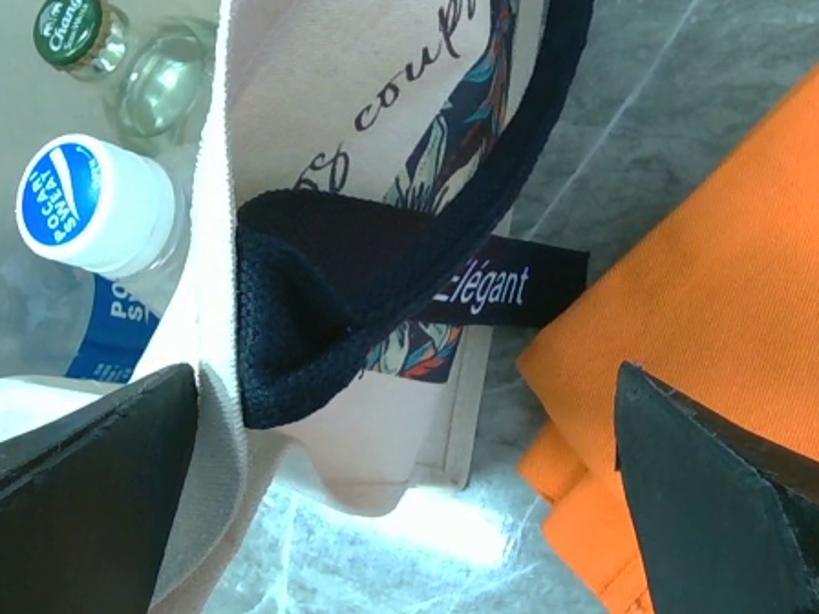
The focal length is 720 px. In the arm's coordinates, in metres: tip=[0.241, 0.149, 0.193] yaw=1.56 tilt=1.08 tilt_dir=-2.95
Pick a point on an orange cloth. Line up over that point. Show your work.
Orange cloth: pixel (816, 225)
Spot straight below the gripper: (403, 382)
Error right in the image ≈ 0.098 m
Error up in the image ≈ 0.061 m
Image right, in the arm's axes = (cos(yaw), sin(yaw)) = (cos(1.56), sin(1.56)) = (0.011, 1.000)
Image up, in the arm's axes = (-sin(yaw), cos(yaw)) = (-1.000, 0.011)
Move = error right · image right + error up · image up = 0.098 · (0.011, 1.000) + 0.061 · (-1.000, 0.011) = (-0.060, 0.099) m
New position = tip + move = (0.241, 0.149) + (-0.060, 0.099) = (0.181, 0.248) m
Length of the move = √((-0.060)² + 0.099²) = 0.116 m
Lined up before moving (within 0.02 m)? 0.116 ≥ 0.02, so no
